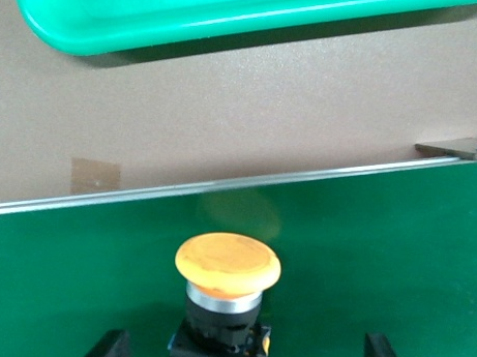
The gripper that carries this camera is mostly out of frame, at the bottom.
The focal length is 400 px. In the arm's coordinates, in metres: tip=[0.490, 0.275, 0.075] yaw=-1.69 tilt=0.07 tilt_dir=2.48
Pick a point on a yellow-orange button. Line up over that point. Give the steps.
Yellow-orange button: pixel (219, 331)
Going straight down, the gripper lands at: (250, 343)
Offset right in the image ≈ -0.010 m
Offset up in the image ≈ 0.014 m
Image right, in the arm's axes = (cos(yaw), sin(yaw)) = (cos(-1.69), sin(-1.69)) = (-0.119, -0.993)
Image up, in the arm's axes = (-sin(yaw), cos(yaw)) = (0.993, -0.119)
Move = offset right × image right + offset up × image up = -0.010 × (-0.119, -0.993) + 0.014 × (0.993, -0.119) = (0.015, 0.008) m
Target = tip + move = (0.490, 0.275) + (0.015, 0.008) = (0.505, 0.283) m
Distance to move = √(0.015² + 0.008²) = 0.017 m
Lined up already (within 0.02 m)? 0.017 < 0.02, so yes
